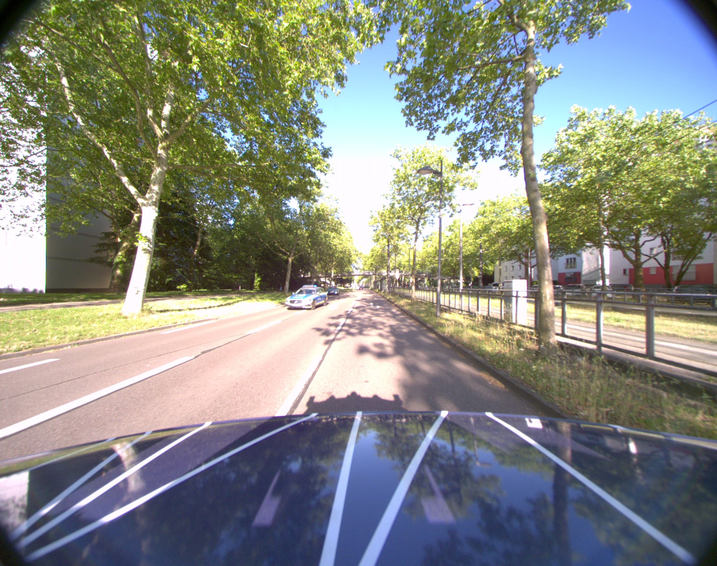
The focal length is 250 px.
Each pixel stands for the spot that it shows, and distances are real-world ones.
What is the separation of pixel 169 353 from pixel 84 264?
1224 inches

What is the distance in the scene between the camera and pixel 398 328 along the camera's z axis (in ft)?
31.5

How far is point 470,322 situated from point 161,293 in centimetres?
2617

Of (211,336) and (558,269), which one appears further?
(558,269)

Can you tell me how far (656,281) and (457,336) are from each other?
4825cm

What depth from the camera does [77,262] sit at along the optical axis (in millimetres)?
25557

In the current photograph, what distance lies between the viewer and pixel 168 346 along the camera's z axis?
7.35m

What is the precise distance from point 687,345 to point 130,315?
17.8 m

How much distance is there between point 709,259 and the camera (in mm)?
30110

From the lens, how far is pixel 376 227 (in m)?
28.9

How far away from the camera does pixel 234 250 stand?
134 ft

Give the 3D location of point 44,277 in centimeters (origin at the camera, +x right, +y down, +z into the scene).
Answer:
(-2877, -76, 2295)

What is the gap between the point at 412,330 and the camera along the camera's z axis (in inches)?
358

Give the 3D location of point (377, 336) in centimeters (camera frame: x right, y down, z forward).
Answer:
(57, 164, 824)

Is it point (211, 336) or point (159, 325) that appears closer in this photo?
point (211, 336)

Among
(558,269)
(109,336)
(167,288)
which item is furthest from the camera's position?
(558,269)

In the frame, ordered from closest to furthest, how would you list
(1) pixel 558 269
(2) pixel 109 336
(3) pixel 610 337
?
(3) pixel 610 337, (2) pixel 109 336, (1) pixel 558 269

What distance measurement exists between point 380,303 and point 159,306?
50.8ft

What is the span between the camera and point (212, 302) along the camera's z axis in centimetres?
1787

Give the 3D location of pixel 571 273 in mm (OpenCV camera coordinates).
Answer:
(40583, -2414, 48371)

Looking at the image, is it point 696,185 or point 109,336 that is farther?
point 696,185

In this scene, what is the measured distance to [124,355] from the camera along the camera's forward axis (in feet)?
21.2

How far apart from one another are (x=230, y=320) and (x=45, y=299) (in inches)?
524
